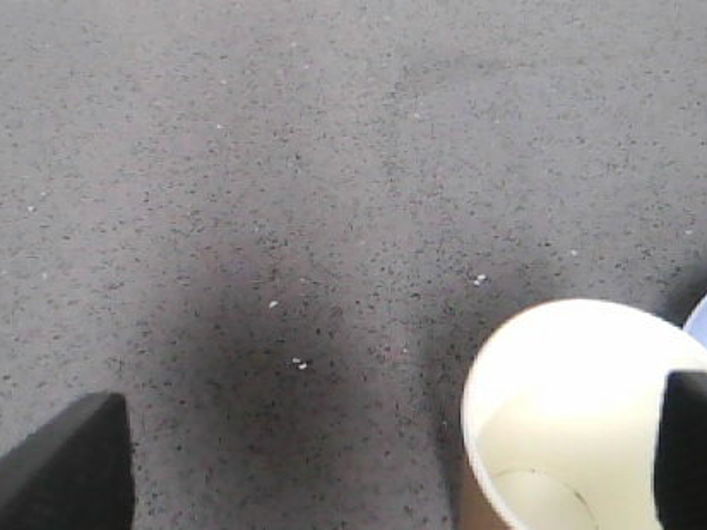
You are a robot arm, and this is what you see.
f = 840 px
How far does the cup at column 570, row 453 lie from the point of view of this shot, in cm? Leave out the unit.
34.0
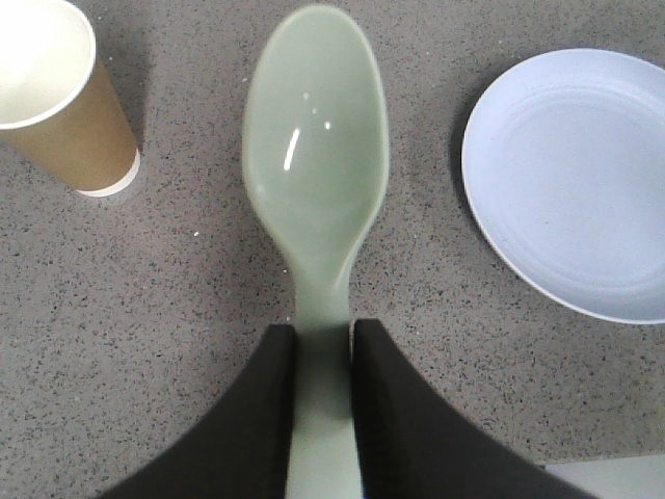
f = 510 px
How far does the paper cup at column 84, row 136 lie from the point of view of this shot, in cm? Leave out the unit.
31.4
